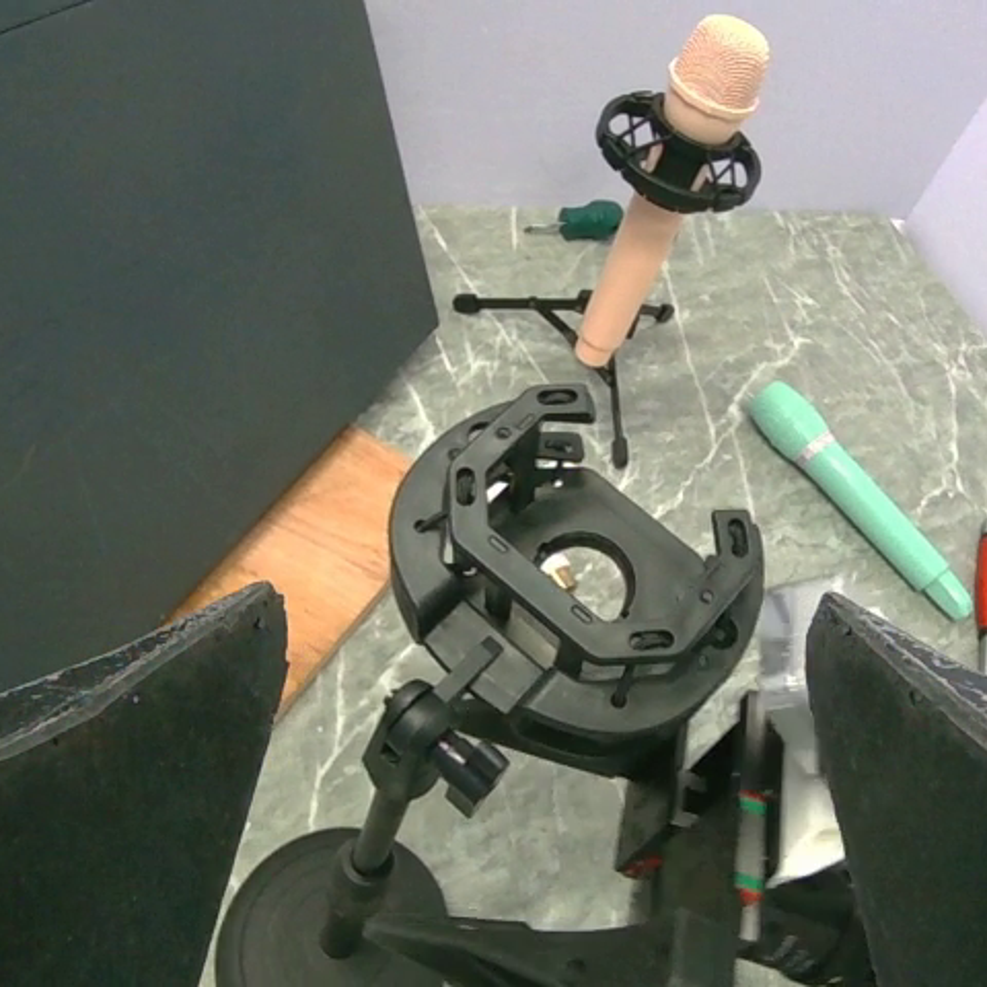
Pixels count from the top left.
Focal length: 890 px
The approach depth from the fingertips to the wooden board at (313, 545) is about 9.4 inches.
Measured along the approach axis, the fingertips are short of the peach microphone by 14.2 inches.
The horizontal offset in the image from the tool tip to the wooden board is 6.3 inches to the left.
